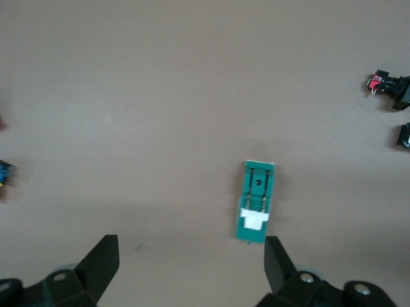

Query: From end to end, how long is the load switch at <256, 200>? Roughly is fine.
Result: 123 millimetres
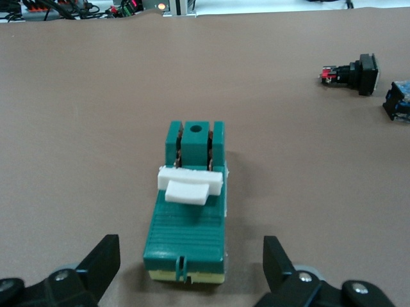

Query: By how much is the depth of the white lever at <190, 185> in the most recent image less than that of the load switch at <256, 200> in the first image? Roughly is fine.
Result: 215 millimetres
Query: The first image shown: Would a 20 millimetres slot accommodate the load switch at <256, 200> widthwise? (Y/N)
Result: N
